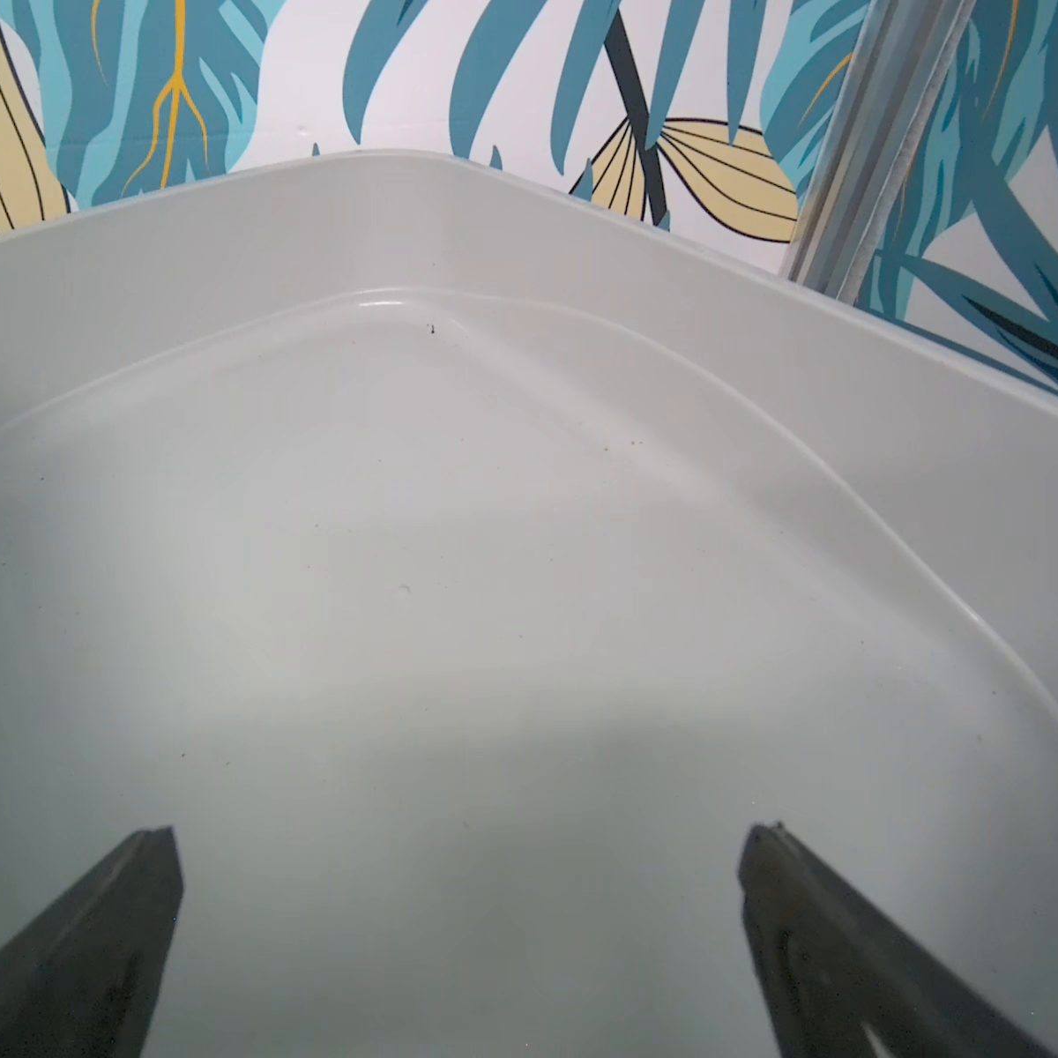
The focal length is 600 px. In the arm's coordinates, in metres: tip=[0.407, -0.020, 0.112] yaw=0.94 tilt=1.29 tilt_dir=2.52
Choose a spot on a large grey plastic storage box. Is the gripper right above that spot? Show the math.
Large grey plastic storage box: at (348, 516)
Spot straight below the gripper: (464, 999)
Offset right in the image ≈ -0.054 m
Offset up in the image ≈ 0.170 m
Image right, in the arm's axes = (cos(yaw), sin(yaw)) = (cos(0.94), sin(0.94)) = (0.590, 0.808)
Image up, in the arm's axes = (-sin(yaw), cos(yaw)) = (-0.808, 0.590)
Move = offset right × image right + offset up × image up = -0.054 × (0.590, 0.808) + 0.170 × (-0.808, 0.590) = (-0.169, 0.057) m
Goal = tip + move = (0.407, -0.020) + (-0.169, 0.057) = (0.238, 0.037) m
Distance to move = √((-0.169)² + 0.057²) = 0.178 m
Lined up (within 0.02 m)? 0.178 ≥ 0.02, so no
